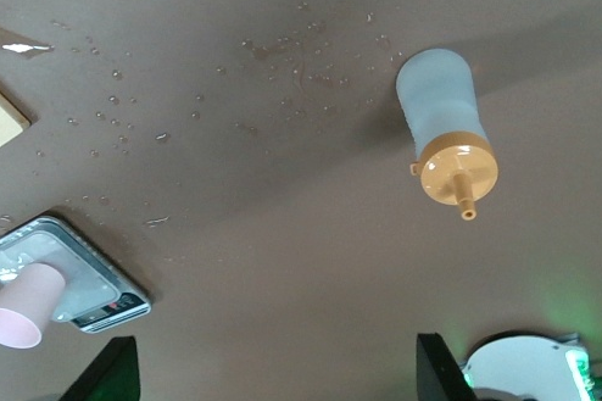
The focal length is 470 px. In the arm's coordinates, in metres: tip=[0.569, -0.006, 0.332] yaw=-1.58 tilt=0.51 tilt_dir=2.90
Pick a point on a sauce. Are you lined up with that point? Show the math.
Sauce: at (445, 126)
Going straight down, the gripper lands at: (339, 25)
Gap right in the image: about 0.086 m
Gap up in the image: about -0.030 m
Image right, in the arm's axes = (cos(yaw), sin(yaw)) = (cos(-1.58), sin(-1.58)) = (-0.009, -1.000)
Image up, in the arm's axes = (-sin(yaw), cos(yaw)) = (1.000, -0.009)
Move = gap right * image right + gap up * image up = 0.086 * (-0.009, -1.000) + (-0.030) * (1.000, -0.009) = (-0.031, -0.086) m
Target = tip + move = (0.569, -0.006) + (-0.031, -0.086) = (0.538, -0.092) m
Distance to move = sqrt((-0.031)^2 + (-0.086)^2) = 0.091 m
Lined up (within 0.02 m)? 0.091 >= 0.02, so no
